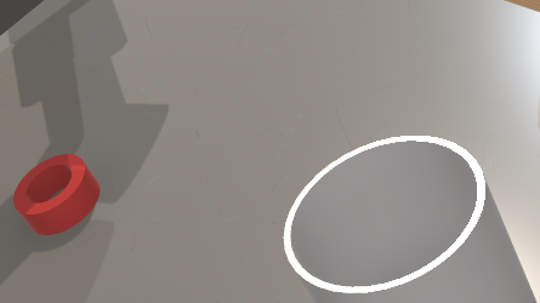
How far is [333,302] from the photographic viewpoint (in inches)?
18.78

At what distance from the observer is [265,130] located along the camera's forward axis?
2.353 feet

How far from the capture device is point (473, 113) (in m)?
0.655

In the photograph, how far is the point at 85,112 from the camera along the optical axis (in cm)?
81.1

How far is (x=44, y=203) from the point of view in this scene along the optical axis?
0.722 m

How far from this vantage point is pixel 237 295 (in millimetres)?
627
